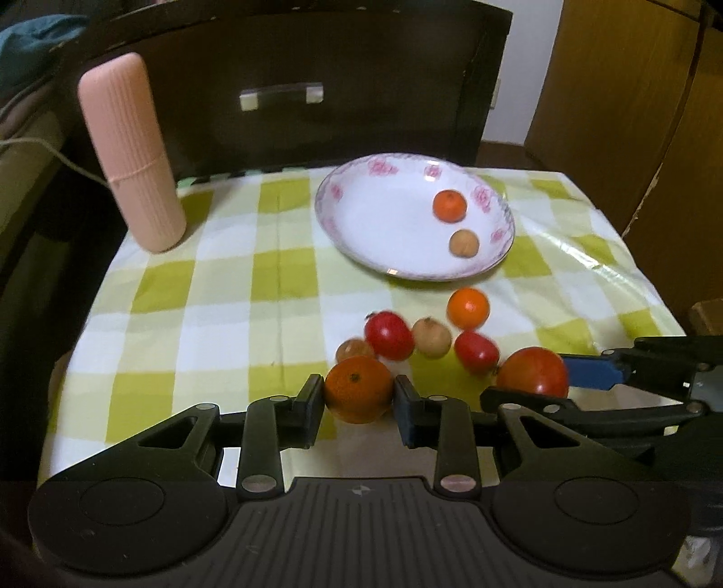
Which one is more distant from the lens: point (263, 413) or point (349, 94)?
point (349, 94)
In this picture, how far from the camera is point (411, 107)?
37.2 centimeters
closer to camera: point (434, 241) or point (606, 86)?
point (434, 241)
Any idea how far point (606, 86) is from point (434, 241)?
72.5 centimeters
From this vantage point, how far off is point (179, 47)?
23.9 centimeters
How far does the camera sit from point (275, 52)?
28.0 centimeters
